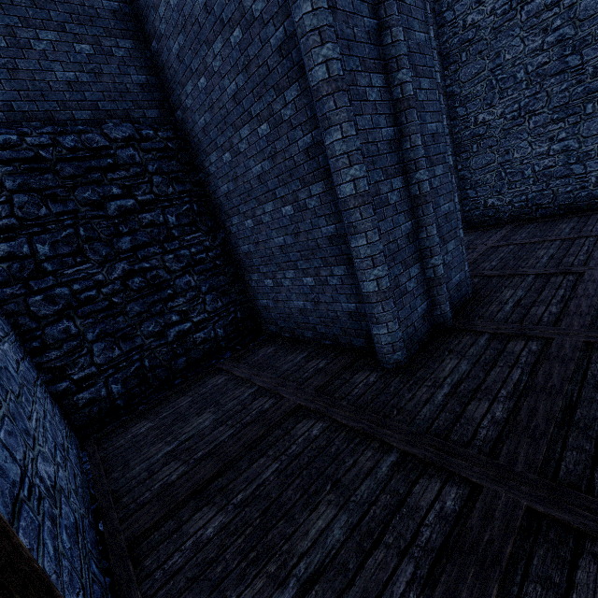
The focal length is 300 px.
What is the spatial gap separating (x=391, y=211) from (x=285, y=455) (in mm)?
3894

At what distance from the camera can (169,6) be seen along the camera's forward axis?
20.0 feet

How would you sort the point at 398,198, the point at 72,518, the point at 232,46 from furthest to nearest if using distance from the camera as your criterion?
1. the point at 232,46
2. the point at 398,198
3. the point at 72,518

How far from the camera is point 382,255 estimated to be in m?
4.63

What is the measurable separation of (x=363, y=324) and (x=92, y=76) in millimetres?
7934

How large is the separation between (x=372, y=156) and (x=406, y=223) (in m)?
1.28

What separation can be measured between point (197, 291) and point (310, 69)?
5.27m

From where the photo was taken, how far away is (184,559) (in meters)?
2.97

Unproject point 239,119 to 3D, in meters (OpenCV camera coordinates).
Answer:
(-1.17, -3.56, 5.91)

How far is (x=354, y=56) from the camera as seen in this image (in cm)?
413

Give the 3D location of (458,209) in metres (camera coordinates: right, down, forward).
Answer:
(3.36, -1.88, 6.31)

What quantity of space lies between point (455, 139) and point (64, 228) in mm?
14715

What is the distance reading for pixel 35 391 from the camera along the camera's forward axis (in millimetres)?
4391

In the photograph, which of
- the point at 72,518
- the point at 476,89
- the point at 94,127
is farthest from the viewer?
the point at 476,89

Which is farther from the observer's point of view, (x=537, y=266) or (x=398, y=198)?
(x=537, y=266)

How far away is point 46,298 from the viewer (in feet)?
18.4

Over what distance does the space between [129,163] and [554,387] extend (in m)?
8.65

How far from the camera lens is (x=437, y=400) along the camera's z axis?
4.04m

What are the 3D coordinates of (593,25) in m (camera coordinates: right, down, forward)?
(9.18, -8.51, 9.31)

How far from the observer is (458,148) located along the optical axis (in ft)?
43.3

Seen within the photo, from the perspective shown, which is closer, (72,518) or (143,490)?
(72,518)

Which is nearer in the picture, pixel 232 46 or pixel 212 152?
pixel 232 46

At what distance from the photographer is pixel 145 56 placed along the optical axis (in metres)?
7.23
